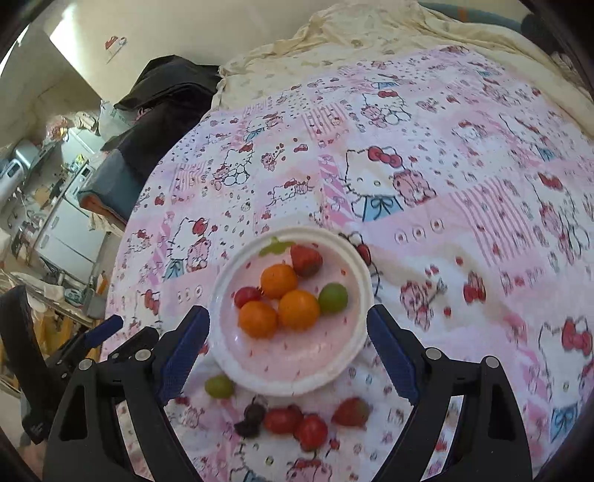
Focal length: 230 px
If the red tomato @ (246, 296) were exchanged with the strawberry @ (352, 412), would the red tomato @ (246, 296) have to travel rightward in the camera's view?
Answer: yes
Suppose a detector swapped the horizontal pixel positions of the strawberry @ (352, 412) and the red tomato @ (246, 296), with x growing rightward. Would the x-value it gives the strawberry @ (352, 412) be too large or too small?
Answer: too small
Trimming the picture strip by strip from its bottom, does the strawberry @ (352, 412) survive longer than the green grape @ (333, 297)?
Answer: no
With only the camera's flash lighting them and equally reflective surfaces, which should I tell someone will look brighter, the strawberry @ (352, 412) or the red tomato @ (246, 296)?
Answer: the strawberry
For the green grape @ (333, 297) and the strawberry @ (352, 412) to be equally far from the camera by moving only the green grape @ (333, 297), should the green grape @ (333, 297) go toward the camera or away from the camera?
Answer: toward the camera
Picture a shutter sliding up over the image from the bottom. Which gets covered first: the green grape @ (333, 297) or the strawberry @ (352, 412)?
Answer: the strawberry
